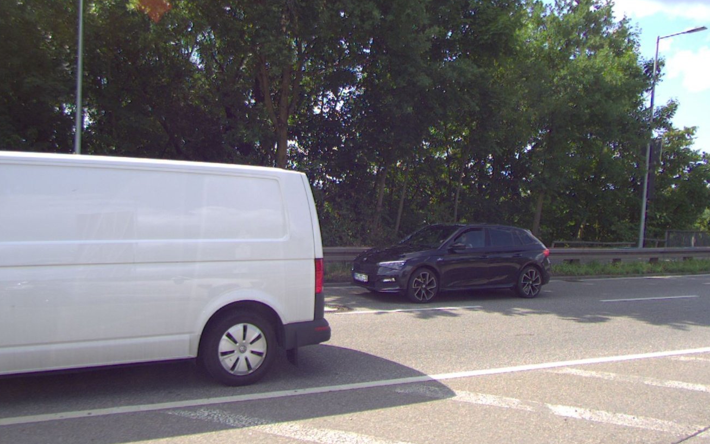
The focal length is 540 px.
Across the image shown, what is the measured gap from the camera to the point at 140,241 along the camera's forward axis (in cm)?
419

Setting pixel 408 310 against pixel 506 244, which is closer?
pixel 408 310

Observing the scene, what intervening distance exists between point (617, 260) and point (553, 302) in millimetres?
8958

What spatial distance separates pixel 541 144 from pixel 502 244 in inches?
560

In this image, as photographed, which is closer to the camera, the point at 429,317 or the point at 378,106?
the point at 429,317

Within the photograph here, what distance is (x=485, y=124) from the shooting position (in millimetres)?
15774

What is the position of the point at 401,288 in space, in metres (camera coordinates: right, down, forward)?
(0.95, 1.34, 11.46)

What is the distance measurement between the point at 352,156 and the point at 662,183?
58.9 feet

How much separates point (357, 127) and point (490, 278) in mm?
7451

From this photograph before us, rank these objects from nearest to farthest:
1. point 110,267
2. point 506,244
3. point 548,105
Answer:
point 110,267, point 506,244, point 548,105

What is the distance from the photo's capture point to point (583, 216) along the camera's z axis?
2899 cm

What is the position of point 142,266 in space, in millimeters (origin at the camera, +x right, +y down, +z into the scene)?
(-1719, 347, 4188)

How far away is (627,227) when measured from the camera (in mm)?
24855

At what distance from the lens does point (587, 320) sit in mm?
8430

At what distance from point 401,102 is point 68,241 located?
35.4 feet

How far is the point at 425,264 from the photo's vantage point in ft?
33.2

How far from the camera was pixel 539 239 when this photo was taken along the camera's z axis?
454 inches

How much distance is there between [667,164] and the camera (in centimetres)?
2697

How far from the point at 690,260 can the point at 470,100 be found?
419 inches

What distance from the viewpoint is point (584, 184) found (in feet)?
78.1

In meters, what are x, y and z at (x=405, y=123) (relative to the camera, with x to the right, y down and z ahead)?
(1.39, -2.70, 15.43)

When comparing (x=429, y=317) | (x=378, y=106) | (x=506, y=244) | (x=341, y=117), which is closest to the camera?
(x=429, y=317)
